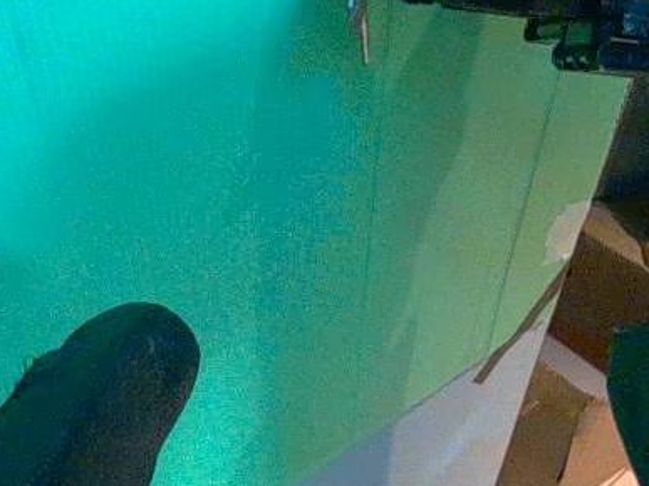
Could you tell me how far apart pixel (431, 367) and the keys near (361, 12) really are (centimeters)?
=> ~24.0 centimetres
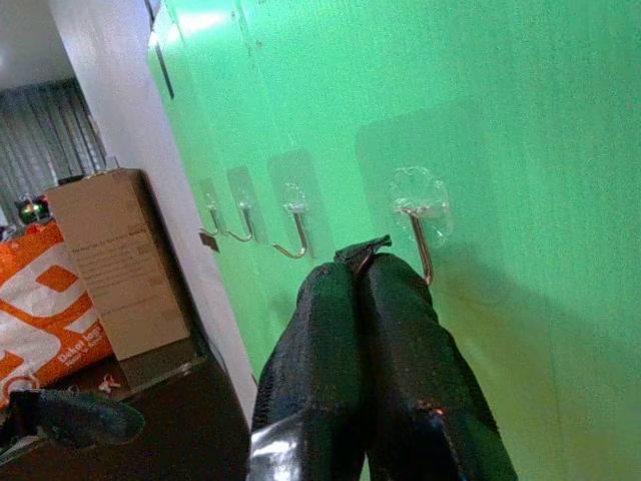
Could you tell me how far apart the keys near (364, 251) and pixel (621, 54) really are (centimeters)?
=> ~6.5 centimetres
